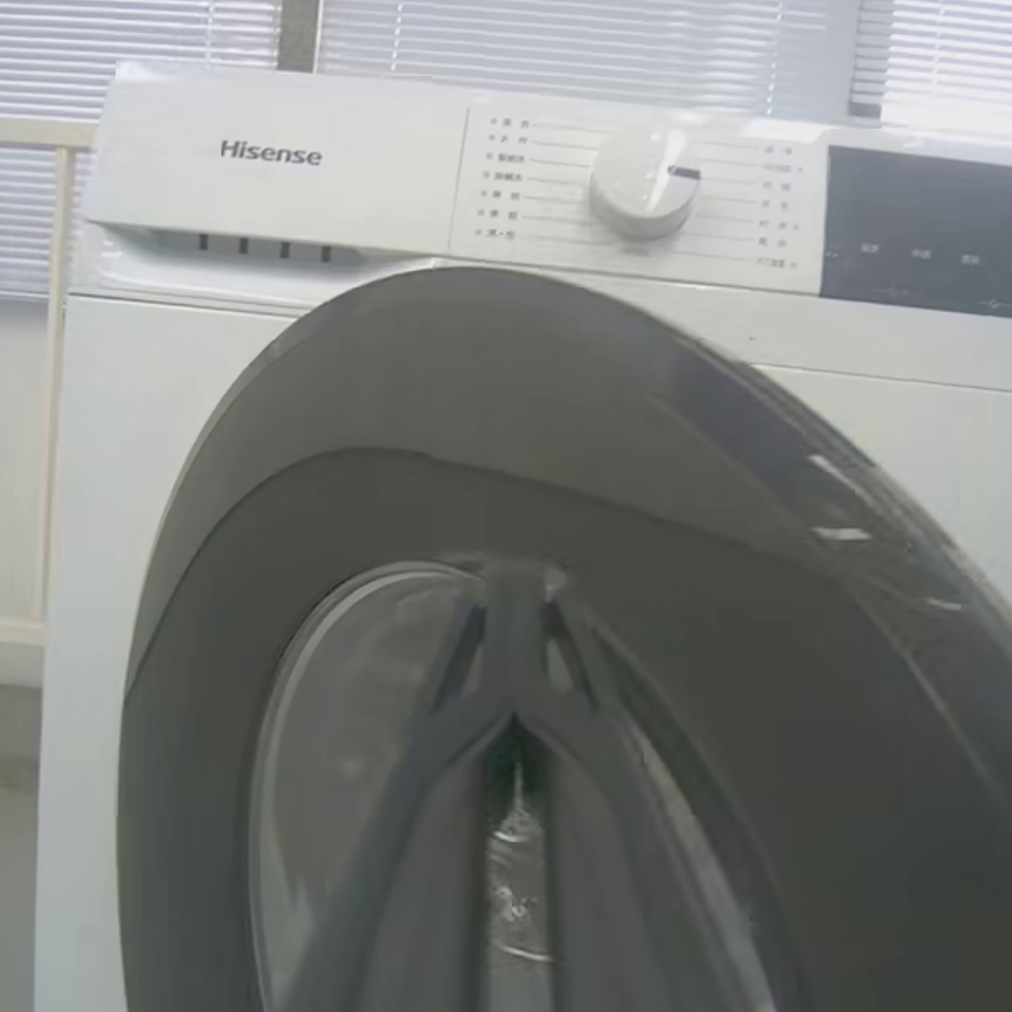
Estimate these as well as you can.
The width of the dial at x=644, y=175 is 5.7cm.
